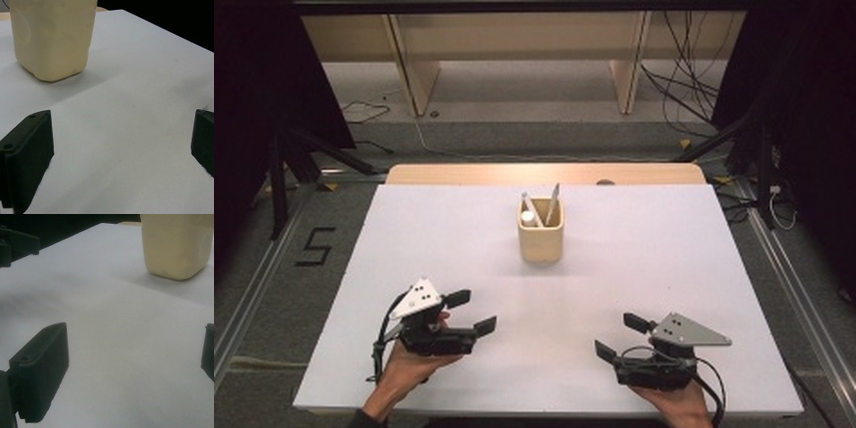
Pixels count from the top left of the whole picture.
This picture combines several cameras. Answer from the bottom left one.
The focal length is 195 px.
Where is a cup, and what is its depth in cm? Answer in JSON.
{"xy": [178, 243], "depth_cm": 24.9}
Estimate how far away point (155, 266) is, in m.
0.298
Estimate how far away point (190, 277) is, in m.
0.295
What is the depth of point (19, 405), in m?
0.068
